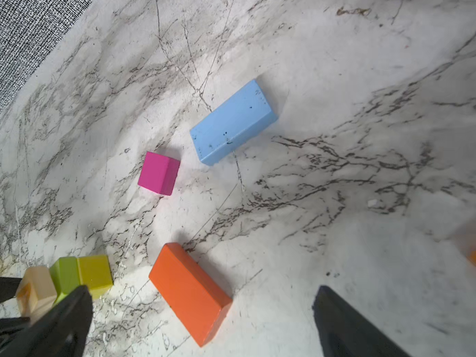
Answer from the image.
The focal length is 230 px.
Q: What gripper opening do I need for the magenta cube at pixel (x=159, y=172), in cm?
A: 3.2 centimetres
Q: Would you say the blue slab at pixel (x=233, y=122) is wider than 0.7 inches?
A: yep
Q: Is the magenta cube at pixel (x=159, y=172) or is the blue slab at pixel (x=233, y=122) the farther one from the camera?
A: the magenta cube
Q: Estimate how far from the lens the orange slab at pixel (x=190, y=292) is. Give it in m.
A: 0.152 metres
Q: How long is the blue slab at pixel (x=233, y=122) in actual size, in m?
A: 0.060 metres
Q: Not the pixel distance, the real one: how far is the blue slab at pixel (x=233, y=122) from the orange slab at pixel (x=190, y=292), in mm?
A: 111 millimetres
